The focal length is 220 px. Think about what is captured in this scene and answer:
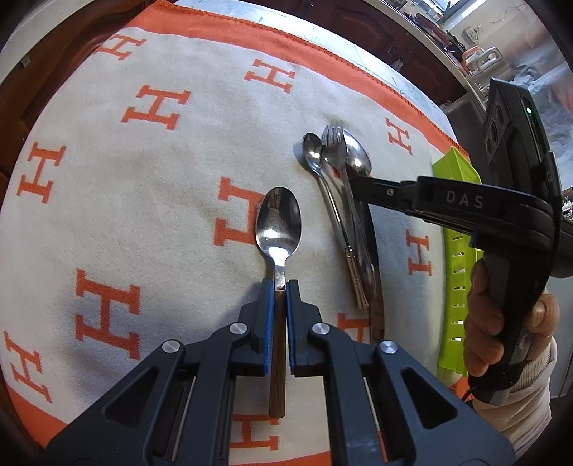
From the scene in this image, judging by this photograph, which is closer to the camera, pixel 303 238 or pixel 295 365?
pixel 295 365

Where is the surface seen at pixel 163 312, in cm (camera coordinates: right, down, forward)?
(-6.6, 4.9, 10.5)

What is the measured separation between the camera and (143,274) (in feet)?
0.347

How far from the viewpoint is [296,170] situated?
0.530 ft

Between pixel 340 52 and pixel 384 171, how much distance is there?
23.7 centimetres

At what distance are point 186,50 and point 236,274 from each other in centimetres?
21.8

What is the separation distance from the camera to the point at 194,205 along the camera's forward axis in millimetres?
127

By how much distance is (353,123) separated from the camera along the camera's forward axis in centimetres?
20.6

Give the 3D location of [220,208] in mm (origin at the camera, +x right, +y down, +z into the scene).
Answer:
(-37, -11, 133)

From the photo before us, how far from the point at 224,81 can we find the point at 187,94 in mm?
37

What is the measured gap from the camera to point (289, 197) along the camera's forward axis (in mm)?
145

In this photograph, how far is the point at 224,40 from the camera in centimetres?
17.6

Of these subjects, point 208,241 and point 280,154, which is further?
point 280,154

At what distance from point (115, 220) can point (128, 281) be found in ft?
0.122

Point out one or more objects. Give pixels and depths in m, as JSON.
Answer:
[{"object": "wooden-handled steel spoon", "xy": [278, 222], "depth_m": 0.140}]

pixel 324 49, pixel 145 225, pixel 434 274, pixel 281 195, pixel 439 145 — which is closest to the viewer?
pixel 145 225

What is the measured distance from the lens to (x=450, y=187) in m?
0.082

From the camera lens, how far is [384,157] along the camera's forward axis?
0.693ft
